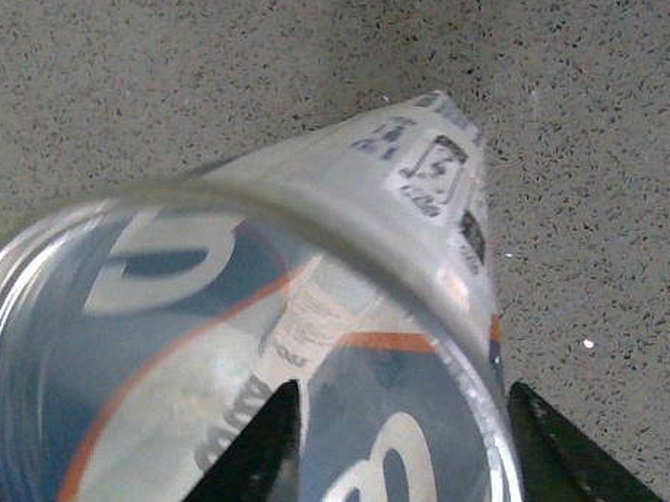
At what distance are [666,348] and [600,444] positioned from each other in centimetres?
5.5

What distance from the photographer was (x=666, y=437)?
256 mm

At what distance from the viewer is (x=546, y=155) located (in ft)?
0.808

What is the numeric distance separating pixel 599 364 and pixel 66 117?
0.954 feet

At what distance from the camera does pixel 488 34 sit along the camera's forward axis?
24.3cm

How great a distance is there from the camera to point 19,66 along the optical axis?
31.0cm

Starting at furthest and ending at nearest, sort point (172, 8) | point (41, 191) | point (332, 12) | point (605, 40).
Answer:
1. point (41, 191)
2. point (172, 8)
3. point (332, 12)
4. point (605, 40)

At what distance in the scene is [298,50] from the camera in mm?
267

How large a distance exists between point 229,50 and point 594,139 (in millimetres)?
167

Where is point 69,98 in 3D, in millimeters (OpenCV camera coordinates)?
(-137, -79, 306)

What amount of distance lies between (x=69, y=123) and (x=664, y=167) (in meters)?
0.284

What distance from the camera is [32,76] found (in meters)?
0.309

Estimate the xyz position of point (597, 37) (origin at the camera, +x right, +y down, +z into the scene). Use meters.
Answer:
(0.104, -0.084, 0.232)

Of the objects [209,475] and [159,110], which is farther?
[159,110]

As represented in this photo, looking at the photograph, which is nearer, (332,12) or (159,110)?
(332,12)

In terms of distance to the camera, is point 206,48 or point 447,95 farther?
point 206,48

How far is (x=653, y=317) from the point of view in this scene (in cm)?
24.8

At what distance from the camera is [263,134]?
280 mm

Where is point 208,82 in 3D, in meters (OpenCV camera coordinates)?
(-0.060, -0.080, 0.282)

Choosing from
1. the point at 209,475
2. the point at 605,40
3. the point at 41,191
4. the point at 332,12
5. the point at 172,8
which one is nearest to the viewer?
the point at 209,475

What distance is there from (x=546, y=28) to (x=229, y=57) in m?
0.140

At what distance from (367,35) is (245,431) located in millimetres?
213

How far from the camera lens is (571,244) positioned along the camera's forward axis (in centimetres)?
25.1
